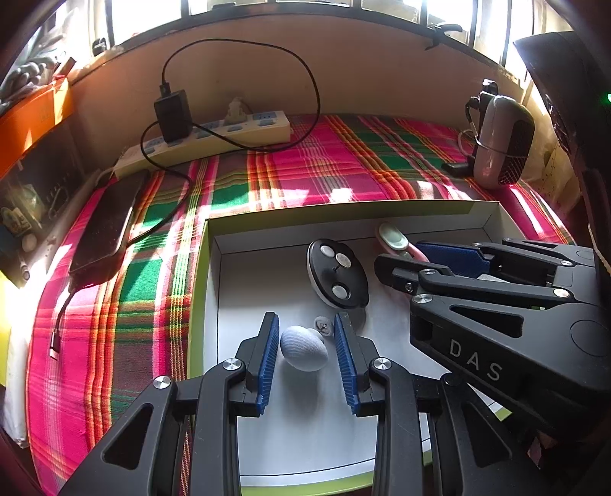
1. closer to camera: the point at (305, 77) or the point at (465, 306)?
point at (465, 306)
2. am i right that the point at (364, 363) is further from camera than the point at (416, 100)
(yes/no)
No
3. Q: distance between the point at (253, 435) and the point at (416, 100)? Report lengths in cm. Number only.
54.7
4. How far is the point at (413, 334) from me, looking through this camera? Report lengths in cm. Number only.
8.0
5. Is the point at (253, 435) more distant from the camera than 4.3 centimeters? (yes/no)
Yes
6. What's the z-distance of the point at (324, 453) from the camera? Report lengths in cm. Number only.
8.7
